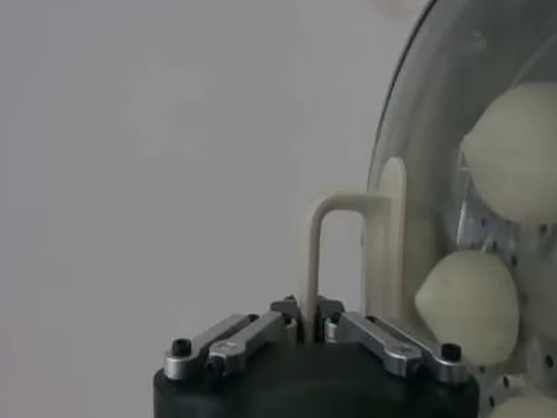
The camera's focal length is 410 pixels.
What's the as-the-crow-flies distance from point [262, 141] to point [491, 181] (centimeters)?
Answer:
35.0
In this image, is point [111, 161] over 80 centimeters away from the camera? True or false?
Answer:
False
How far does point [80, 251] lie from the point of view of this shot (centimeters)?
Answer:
54.9
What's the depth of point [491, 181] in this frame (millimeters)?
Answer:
238
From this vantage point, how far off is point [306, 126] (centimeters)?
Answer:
54.3
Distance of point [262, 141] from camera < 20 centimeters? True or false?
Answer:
False
